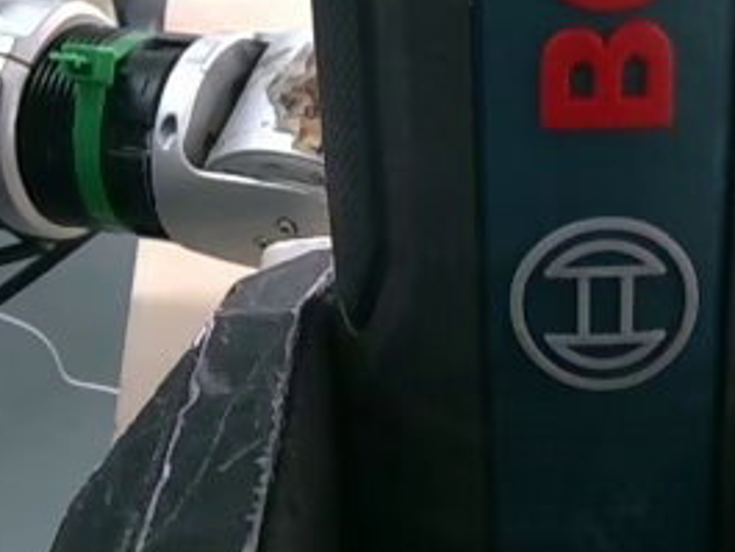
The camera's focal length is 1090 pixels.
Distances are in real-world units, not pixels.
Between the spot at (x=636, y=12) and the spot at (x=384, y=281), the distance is one inch.
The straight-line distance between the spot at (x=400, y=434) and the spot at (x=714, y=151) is one inch.
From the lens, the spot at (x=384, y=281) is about three inches away.
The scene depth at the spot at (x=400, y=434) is three inches.
